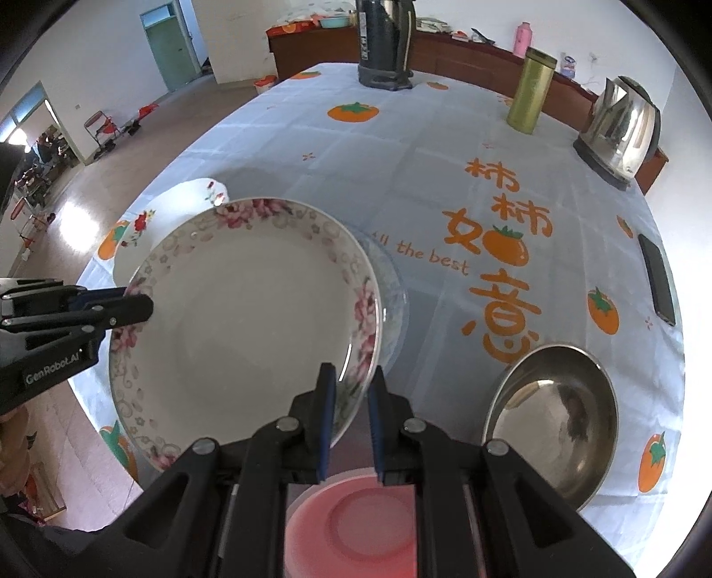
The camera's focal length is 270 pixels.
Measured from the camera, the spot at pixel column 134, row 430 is 0.11 meters away.
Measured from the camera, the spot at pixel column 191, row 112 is 2.42 meters away.
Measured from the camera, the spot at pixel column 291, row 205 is 0.15 meters away.
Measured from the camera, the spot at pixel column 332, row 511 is 0.16 meters away.
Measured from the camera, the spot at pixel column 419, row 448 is 0.07 meters away.
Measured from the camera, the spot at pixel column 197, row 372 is 0.15 meters away.
